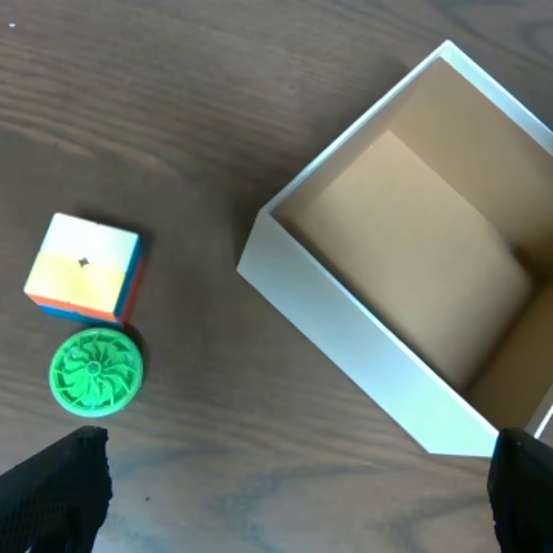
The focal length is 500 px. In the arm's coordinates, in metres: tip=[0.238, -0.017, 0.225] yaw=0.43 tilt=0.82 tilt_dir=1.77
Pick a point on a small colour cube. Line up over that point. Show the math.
Small colour cube: at (82, 278)
Spot straight below the gripper: (199, 450)
Offset right in the picture ≈ -0.074 m
Offset up in the picture ≈ 0.090 m
Picture right, in the arm's axes = (cos(yaw), sin(yaw)) = (cos(0.43), sin(0.43)) = (0.909, 0.417)
Picture up, in the arm's axes = (-sin(yaw), cos(yaw)) = (-0.417, 0.909)
Move = offset right × picture right + offset up × picture up = -0.074 × (0.909, 0.417) + 0.090 × (-0.417, 0.909) = (-0.105, 0.051) m
Target = tip + move = (0.238, -0.017) + (-0.105, 0.051) = (0.133, 0.034) m
Distance to move = √((-0.105)² + 0.051²) = 0.117 m
Lined up before moving (within 0.02 m)? 0.117 ≥ 0.02, so no
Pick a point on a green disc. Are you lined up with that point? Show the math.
Green disc: at (96, 366)
Spot straight below the gripper: (199, 450)
Offset right in the picture ≈ -0.065 m
Offset up in the picture ≈ 0.046 m
Picture right, in the arm's axes = (cos(yaw), sin(yaw)) = (cos(0.43), sin(0.43)) = (0.909, 0.417)
Picture up, in the arm's axes = (-sin(yaw), cos(yaw)) = (-0.417, 0.909)
Move = offset right × picture right + offset up × picture up = -0.065 × (0.909, 0.417) + 0.046 × (-0.417, 0.909) = (-0.078, 0.015) m
Target = tip + move = (0.238, -0.017) + (-0.078, 0.015) = (0.160, -0.002) m
Distance to move = √((-0.078)² + 0.015²) = 0.079 m
Lined up (within 0.02 m)? 0.079 ≥ 0.02, so no
